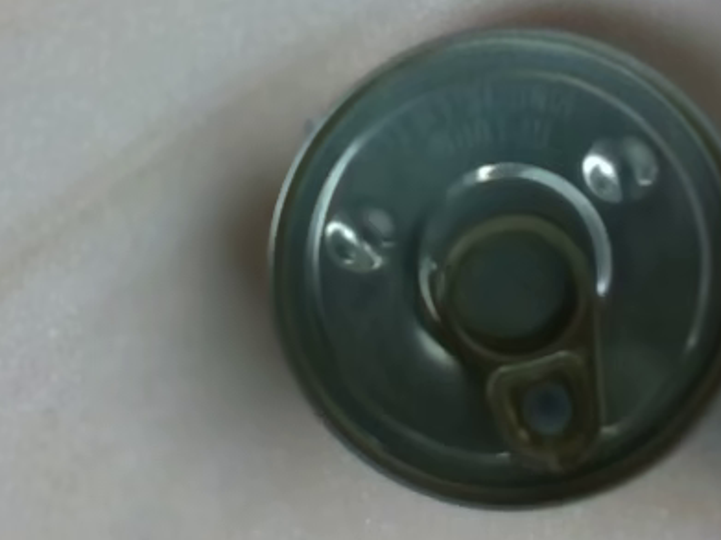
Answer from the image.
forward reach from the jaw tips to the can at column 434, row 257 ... 1.8 inches
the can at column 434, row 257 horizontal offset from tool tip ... right: 0.5 inches
